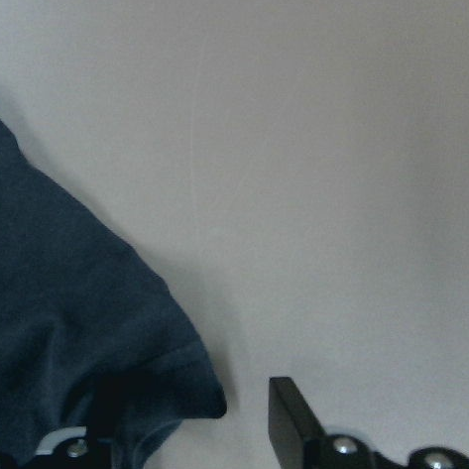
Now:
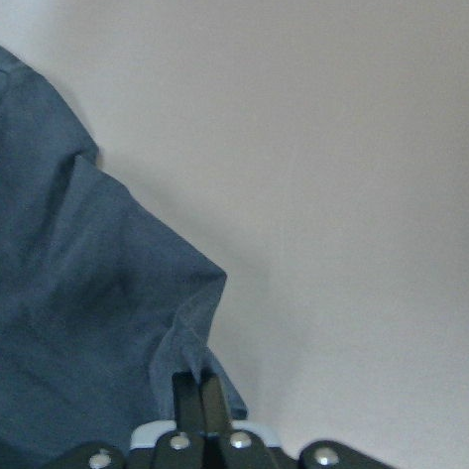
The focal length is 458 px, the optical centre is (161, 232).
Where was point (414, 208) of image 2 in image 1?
[349, 102]
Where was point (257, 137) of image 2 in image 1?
[156, 32]
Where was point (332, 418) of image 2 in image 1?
[267, 358]
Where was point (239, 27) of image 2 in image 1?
out of view
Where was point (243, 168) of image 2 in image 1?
[140, 68]
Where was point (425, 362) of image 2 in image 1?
[376, 280]
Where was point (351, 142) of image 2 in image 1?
[269, 31]
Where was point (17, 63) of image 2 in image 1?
out of view
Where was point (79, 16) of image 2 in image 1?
out of view
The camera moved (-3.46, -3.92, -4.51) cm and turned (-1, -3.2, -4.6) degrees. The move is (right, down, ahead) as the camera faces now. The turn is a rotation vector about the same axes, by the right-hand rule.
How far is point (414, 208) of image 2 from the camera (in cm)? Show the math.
Same point in image 1: (349, 102)
Lens distortion: small
Without the rotation = (349, 102) rotated by (1, 3.2, 4.6) degrees = (391, 107)
Parallax in y = 107 - 208 = -101 px
Pixels from centre = 107 - 232 = -125 px
Depth = (focal length * move down - pixels from centre * move ahead) / parallax = (458 * (-3.92) - (-125) * (-4.51)) / (-101) = (-1795.36 - 563.75) / (-101) = -2359.11 / (-101) = 23.4 cm
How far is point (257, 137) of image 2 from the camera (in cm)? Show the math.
Same point in image 1: (156, 32)
Lens distortion: small
Without the rotation = (156, 32) rotated by (1, 3.2, 4.6) degrees = (198, 23)
Parallax in y = 23 - 137 = -114 px
Pixels from centre = 23 - 232 = -209 px
Depth = (focal length * move down - pixels from centre * move ahead) / parallax = (458 * (-3.92) - (-209) * (-4.51)) / (-114) = (-1795.36 - 942.59) / (-114) = -2737.95 / (-114) = 24.0 cm
